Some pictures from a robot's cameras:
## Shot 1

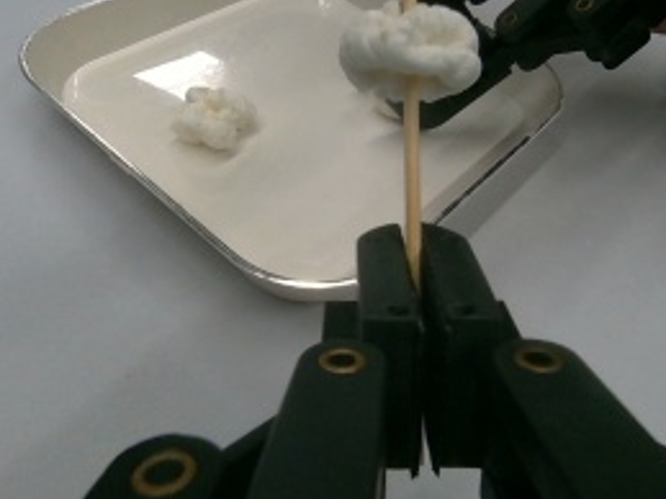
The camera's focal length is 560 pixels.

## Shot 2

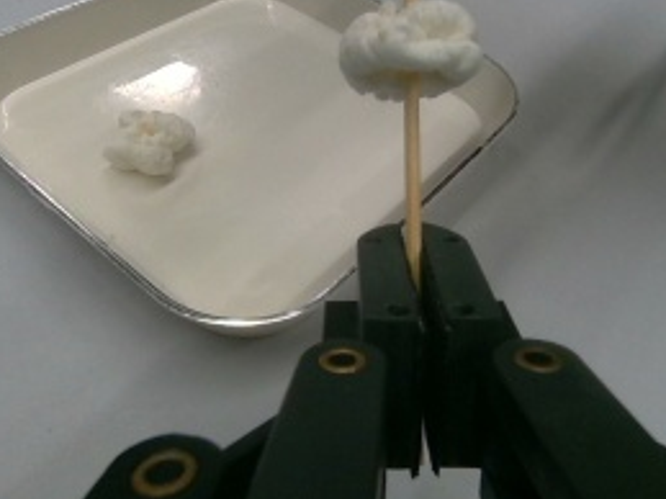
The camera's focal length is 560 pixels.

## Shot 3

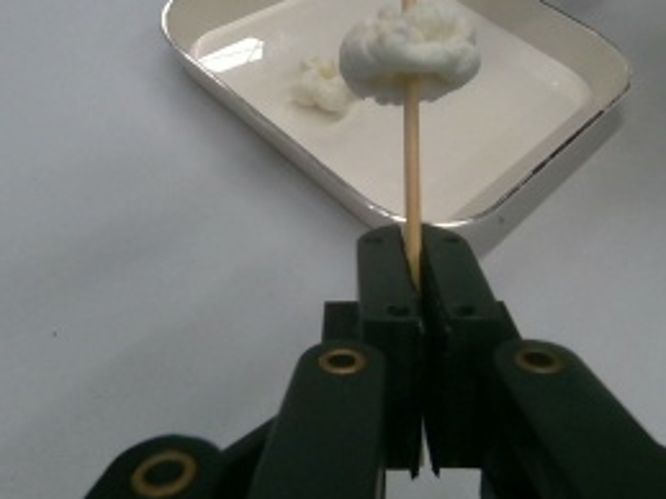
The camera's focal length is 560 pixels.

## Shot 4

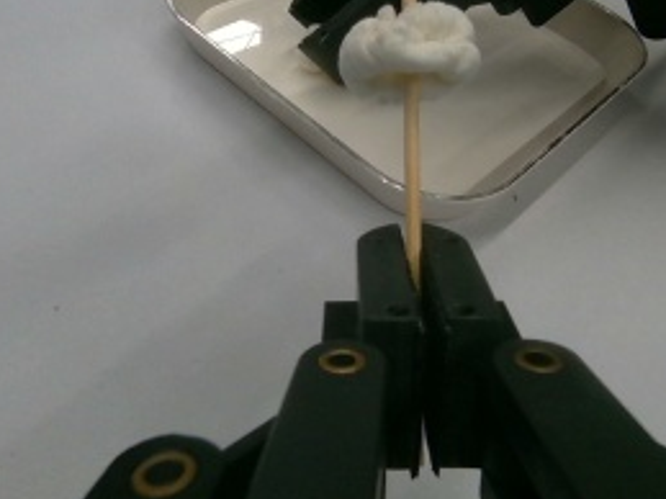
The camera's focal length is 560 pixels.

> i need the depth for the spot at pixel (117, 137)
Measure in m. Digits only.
0.183
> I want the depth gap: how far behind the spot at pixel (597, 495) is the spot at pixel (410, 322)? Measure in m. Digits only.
0.030
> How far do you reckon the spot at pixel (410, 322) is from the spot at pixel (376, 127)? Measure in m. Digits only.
0.132
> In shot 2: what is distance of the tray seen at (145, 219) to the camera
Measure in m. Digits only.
0.167
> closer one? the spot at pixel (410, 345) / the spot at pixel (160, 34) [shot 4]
spot at pixel (410, 345)
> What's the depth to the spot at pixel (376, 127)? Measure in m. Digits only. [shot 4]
0.197
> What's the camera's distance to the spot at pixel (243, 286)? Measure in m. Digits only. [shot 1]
0.158
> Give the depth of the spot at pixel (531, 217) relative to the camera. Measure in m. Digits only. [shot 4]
0.183
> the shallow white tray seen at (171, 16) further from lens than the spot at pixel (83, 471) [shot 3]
Yes
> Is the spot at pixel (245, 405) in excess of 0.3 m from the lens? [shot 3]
No
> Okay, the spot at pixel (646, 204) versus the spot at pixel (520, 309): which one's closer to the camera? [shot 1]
spot at pixel (520, 309)
